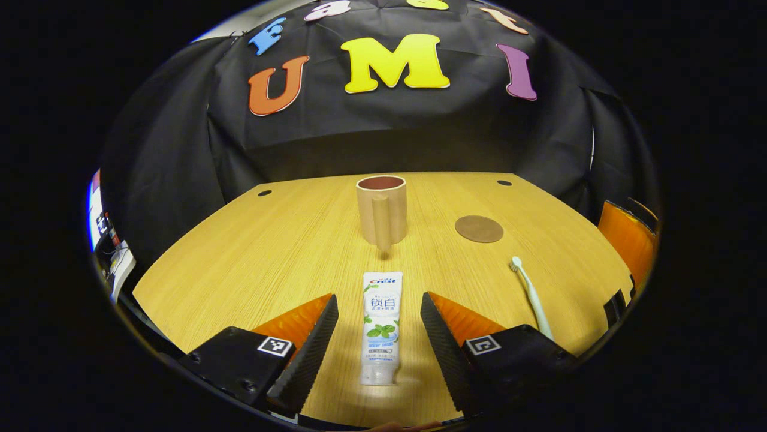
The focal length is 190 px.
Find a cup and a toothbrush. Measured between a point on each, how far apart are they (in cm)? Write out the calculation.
Cup: at (382, 192), depth ≈ 23.0 cm
Toothbrush: at (515, 264), depth ≈ 19.3 cm
Difference across the image ≈ 19.7 cm
Depth difference = 23.0 - 19.3 = 3.7 cm
Distance = sqrt(difference across the image^2 + depth difference^2) = sqrt(19.7^2 + 3.7^2) = 20.0 cm
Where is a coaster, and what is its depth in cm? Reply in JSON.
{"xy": [477, 228], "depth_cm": 29.0}
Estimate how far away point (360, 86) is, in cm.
42.7
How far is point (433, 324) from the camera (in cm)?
11.0
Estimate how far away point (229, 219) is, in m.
0.383
